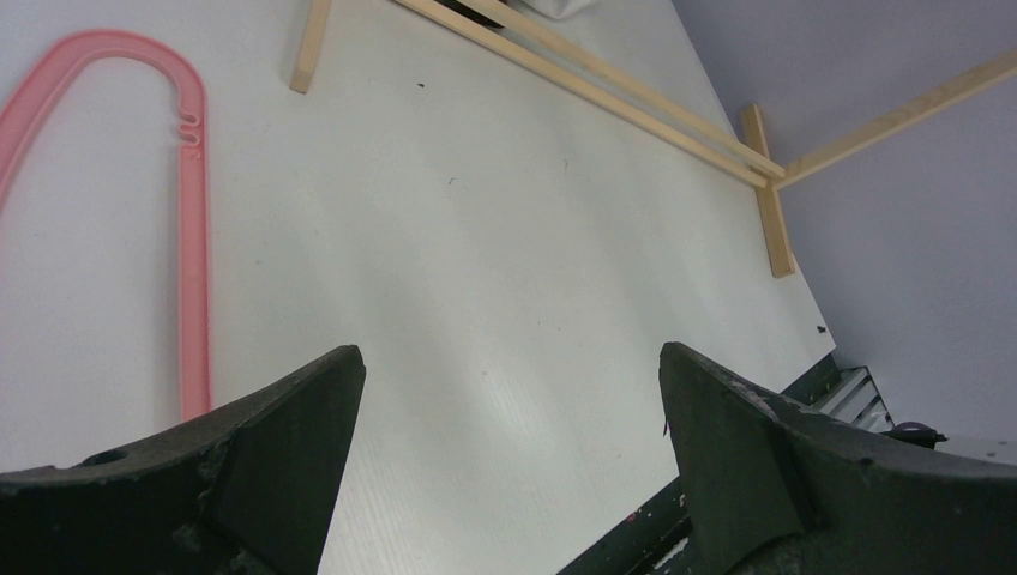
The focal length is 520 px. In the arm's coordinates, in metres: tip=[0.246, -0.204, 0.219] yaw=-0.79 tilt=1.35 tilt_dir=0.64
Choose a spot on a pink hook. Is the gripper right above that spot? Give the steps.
Pink hook: pixel (94, 44)
Spot straight below the gripper: (329, 444)
Gap right in the image ≈ -0.173 m
Gap up in the image ≈ 0.219 m
Image right, in the arm's axes = (cos(yaw), sin(yaw)) = (cos(-0.79), sin(-0.79)) = (0.704, -0.710)
Image up, in the arm's axes = (-sin(yaw), cos(yaw)) = (0.710, 0.704)
Move = gap right × image right + gap up × image up = -0.173 × (0.704, -0.710) + 0.219 × (0.710, 0.704) = (0.034, 0.277) m
Target = tip + move = (0.246, -0.204) + (0.034, 0.277) = (0.280, 0.073) m
Distance to move = √(0.034² + 0.277²) = 0.279 m
Lined up (within 0.02 m)? 0.279 ≥ 0.02, so no
